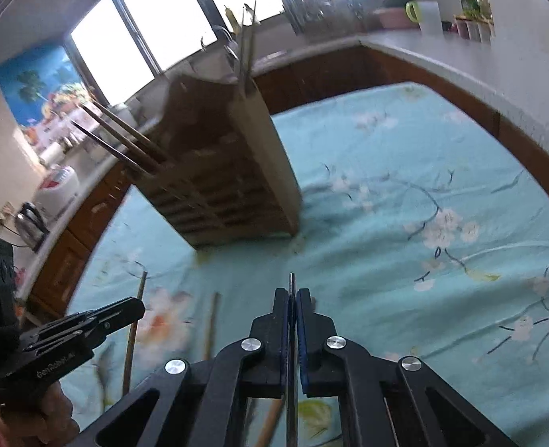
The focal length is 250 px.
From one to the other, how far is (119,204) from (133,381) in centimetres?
127.2

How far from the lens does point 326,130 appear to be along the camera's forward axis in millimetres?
375

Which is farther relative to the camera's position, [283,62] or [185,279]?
[283,62]

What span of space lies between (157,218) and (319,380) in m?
0.421

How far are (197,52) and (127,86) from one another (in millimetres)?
823

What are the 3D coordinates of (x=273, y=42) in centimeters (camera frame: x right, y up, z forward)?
(-2.4, 121.6, 132.5)

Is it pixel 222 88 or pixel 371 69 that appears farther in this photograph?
pixel 371 69

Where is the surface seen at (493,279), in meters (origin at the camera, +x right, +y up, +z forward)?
(0.161, -0.040, 0.124)

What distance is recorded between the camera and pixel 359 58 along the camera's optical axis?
91.4 cm

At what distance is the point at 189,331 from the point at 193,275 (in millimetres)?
71

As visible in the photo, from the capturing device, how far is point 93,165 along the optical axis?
1.479 m

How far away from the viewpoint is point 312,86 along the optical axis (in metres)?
1.059

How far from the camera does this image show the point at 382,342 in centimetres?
14.2

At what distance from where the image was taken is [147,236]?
38.5cm

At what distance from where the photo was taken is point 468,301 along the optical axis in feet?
0.418

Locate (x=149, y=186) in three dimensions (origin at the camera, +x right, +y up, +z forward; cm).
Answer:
(-13.0, 3.9, 23.2)

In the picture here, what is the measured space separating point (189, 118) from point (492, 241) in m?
0.311

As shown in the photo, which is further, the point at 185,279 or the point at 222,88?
the point at 185,279

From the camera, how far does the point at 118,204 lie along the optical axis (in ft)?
3.904

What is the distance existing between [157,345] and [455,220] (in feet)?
1.046

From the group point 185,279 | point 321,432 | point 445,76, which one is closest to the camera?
point 321,432

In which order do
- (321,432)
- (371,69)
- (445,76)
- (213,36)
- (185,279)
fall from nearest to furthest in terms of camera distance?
(321,432) → (185,279) → (445,76) → (371,69) → (213,36)

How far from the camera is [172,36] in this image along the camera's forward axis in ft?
4.662
